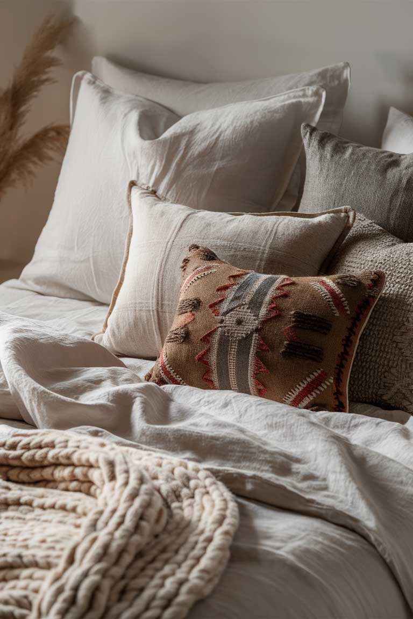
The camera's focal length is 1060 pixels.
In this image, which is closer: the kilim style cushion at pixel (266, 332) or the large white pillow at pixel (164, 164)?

kilim style cushion

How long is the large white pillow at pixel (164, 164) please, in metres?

0.80

